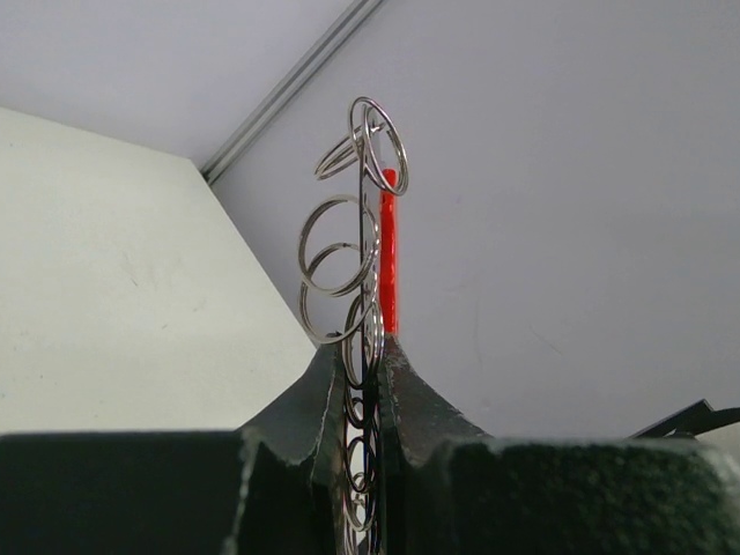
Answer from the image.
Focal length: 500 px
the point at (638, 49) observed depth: 684 mm
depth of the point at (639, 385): 706 mm
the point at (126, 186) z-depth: 730 mm
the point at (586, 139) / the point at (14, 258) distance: 727 mm
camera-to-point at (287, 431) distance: 76 mm
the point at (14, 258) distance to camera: 506 mm
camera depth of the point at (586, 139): 717 mm
